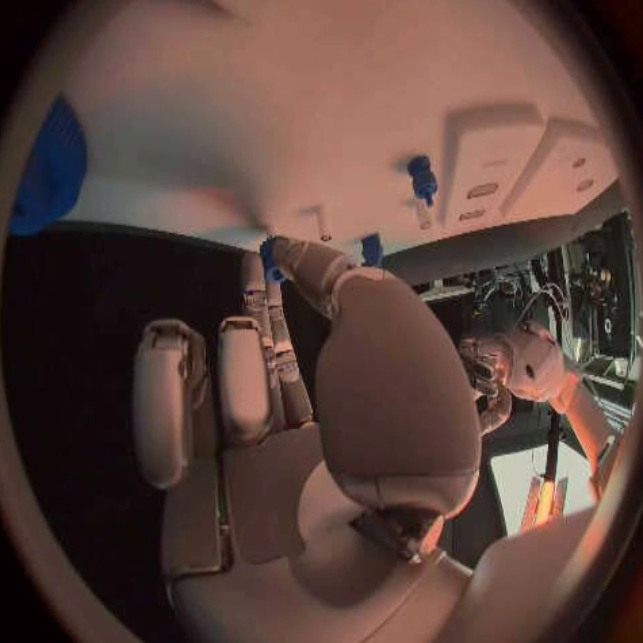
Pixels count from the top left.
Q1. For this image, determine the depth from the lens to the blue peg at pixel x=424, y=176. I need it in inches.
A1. 3.1 inches, roughly.

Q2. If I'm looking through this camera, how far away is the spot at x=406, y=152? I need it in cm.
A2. Maybe 7.1 centimetres.

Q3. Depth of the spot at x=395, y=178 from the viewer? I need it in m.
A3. Somewhere near 0.091 metres.

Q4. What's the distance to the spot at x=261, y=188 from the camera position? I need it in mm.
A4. Its depth is about 85 millimetres.

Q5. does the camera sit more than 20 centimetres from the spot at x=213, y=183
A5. nope

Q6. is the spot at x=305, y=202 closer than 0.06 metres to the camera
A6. nope

